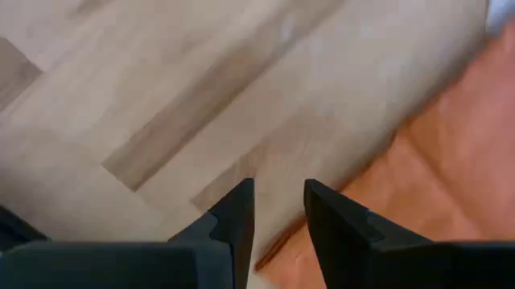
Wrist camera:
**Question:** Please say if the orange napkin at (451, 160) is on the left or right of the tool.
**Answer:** Right, I think.

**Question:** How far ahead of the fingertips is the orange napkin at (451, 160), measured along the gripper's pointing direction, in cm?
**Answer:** The orange napkin at (451, 160): 5.0 centimetres.

